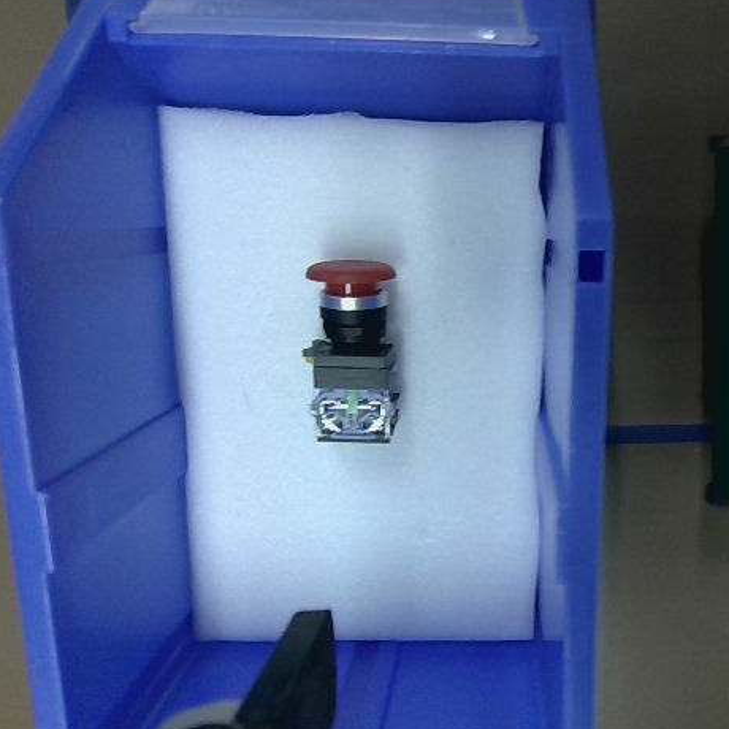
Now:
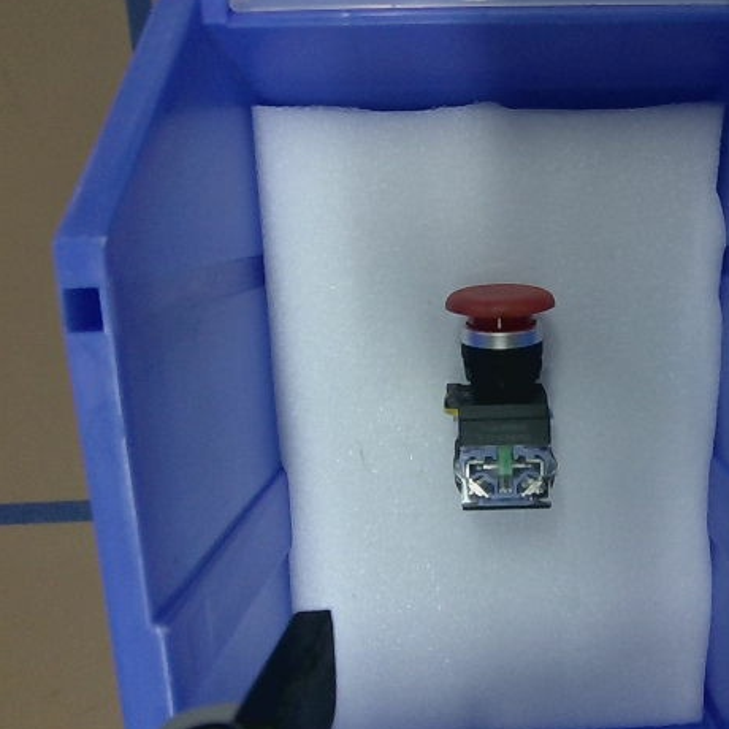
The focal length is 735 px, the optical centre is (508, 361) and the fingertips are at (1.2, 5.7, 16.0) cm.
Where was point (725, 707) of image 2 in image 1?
[546, 627]
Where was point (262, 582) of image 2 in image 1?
[151, 490]
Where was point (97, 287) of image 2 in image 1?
out of view
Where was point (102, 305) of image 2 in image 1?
[0, 252]
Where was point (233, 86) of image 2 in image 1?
[137, 89]
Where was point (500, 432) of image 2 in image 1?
[347, 378]
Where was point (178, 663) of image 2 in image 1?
[58, 525]
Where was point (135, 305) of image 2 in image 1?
[34, 257]
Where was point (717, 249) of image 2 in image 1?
[539, 241]
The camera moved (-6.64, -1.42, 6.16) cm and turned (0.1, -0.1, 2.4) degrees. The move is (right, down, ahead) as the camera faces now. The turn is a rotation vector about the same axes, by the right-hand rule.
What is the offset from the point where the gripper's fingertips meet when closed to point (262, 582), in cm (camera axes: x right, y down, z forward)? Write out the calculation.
Same point in image 1: (151, 490)
Lens distortion: small
Corrected for the turn = (151, 490) rotated by (-0.1, 0.1, -2.4) degrees = (158, 506)
Disparity in x = 158 - 262 = -104 px
Pixels from centre = 158 - 508 = -350 px
Depth = (focal length * move right - pixels from centre * move ahead) / disparity = (735 * (-6.64) - (-350) * 6.16) / (-104) = (-4880.4 - (-2156)) / (-104) = -2724.4 / (-104) = 26.2 cm
Right of the camera = (x - centre x) * depth / focal length = (262 - 508) * 26.2 / 735 = -8.8 cm
Down from the camera = (y - centre y) * depth / focal length = (582 - 361) * 26.2 / 735 = 7.9 cm
Offset = (right, down, depth) - fingertips = (-8.8, 7.9, 26.2) - (1.2, 5.7, 16.0) = (-10.0, 2.2, 10.2) cm
Between the fingers? no
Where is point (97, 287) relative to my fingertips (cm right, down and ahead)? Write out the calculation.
Same point in image 1: out of view, so can't triangulate
Estimated depth: about 16.9 cm
Right of the camera = (x - centre x) * depth / focal length = (97 - 508) * 16.9 / 735 = -9.5 cm
Down from the camera = (y - centre y) * depth / focal length = (287 - 361) * 16.9 / 735 = -1.7 cm
Offset = (right, down, depth) - fingertips = (-9.5, -1.7, 16.9) - (1.2, 5.7, 16.0) = (-10.7, -7.4, 0.9) cm
Between the fingers? no
